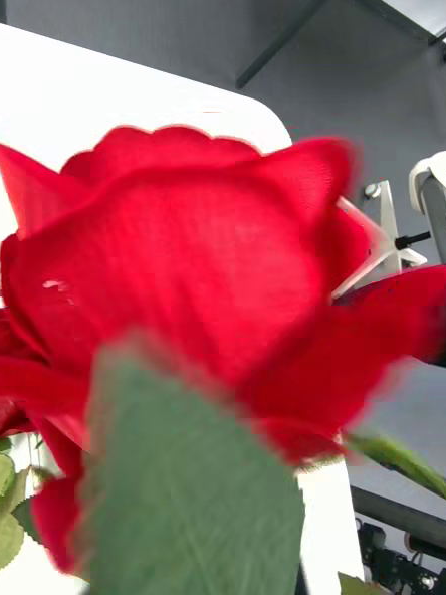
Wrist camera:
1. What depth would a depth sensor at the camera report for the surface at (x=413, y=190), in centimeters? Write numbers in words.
One hundred thirty-one centimetres.
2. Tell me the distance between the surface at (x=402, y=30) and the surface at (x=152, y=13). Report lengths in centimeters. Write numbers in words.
One hundred seventy centimetres.
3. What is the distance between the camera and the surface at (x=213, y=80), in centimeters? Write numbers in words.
One hundred thirty-seven centimetres.
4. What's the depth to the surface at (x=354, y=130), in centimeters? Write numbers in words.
One hundred eighty-three centimetres.
